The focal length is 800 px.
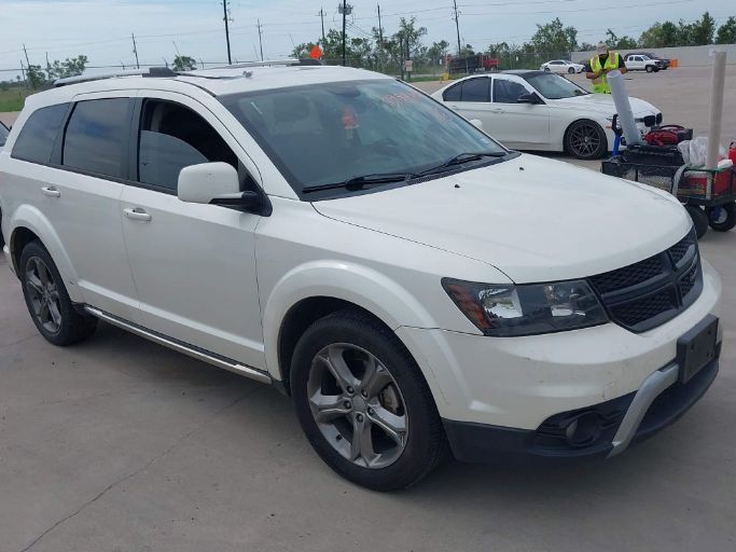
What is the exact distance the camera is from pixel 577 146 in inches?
496

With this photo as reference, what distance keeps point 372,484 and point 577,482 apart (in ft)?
3.00

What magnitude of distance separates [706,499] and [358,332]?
163 centimetres

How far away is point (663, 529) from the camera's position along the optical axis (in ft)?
10.5

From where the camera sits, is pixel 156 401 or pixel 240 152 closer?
pixel 240 152

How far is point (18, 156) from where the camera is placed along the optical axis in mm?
5686

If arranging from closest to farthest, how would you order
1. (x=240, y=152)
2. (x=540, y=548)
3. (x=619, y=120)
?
(x=540, y=548) → (x=240, y=152) → (x=619, y=120)

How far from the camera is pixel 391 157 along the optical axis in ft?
13.6

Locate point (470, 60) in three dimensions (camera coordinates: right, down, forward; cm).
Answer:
(721, -1515, 5631)

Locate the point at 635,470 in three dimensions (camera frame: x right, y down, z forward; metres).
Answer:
(1.21, 0.88, 3.65)

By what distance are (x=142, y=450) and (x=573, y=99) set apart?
10.5 metres

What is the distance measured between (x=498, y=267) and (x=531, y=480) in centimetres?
116

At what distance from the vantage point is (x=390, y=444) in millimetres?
3624

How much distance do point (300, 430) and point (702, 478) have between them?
6.48ft

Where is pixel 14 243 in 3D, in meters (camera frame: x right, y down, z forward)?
(-2.54, -0.24, 5.81)

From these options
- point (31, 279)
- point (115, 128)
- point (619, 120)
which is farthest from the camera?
point (619, 120)

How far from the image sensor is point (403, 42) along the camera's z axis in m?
68.2

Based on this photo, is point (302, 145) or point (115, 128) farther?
point (115, 128)

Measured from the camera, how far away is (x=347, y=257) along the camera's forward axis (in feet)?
11.0

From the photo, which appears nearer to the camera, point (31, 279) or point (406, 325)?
point (406, 325)

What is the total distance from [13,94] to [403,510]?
4692 centimetres

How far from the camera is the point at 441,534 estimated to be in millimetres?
3291

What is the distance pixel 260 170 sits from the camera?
383cm
